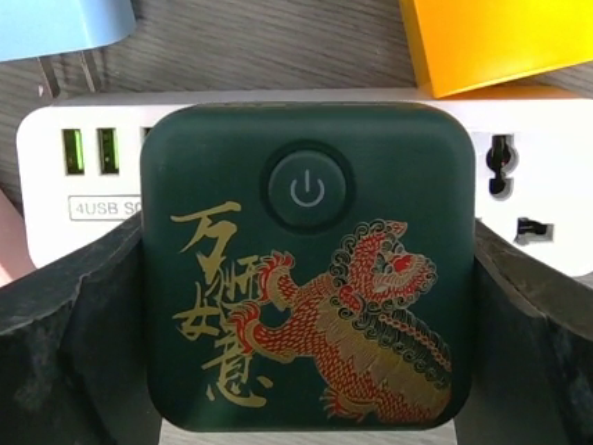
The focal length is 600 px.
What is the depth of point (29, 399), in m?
0.069
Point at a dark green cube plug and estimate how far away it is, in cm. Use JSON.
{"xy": [306, 268], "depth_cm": 9.8}
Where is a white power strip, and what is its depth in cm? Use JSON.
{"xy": [563, 186], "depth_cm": 15.3}
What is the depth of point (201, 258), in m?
0.099
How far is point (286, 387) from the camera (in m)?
0.100
